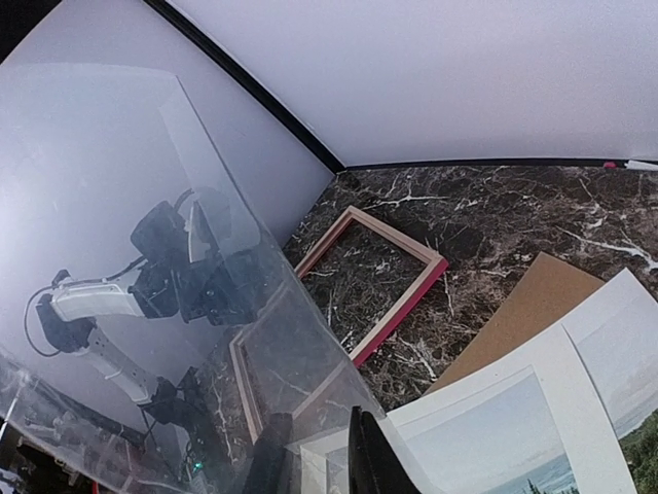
### How much extra depth does the point at 596,242 have over the point at 575,376?
A: 62 millimeters
B: 136 millimeters
C: 42 millimeters
D: 92 millimeters
A

### From the camera's point of view, is the point at 476,134 or the point at 190,76 farther away?
A: the point at 476,134
B: the point at 190,76
B

### In this image, which is closer: the point at 304,156 or the point at 487,39?
A: the point at 487,39
B: the point at 304,156
A

### From where this photo was taken, how far away is the point at 186,37?
A: 785 millimeters
B: 482 millimeters
A

### what's the real distance the point at 476,134 to the point at 487,39
A: 85 millimeters
B: 196 millimeters
C: 129 millimeters
D: 56 millimeters
B

### distance from the point at 186,37 to the point at 575,376?
A: 1058 millimeters
B: 2322 millimeters
A

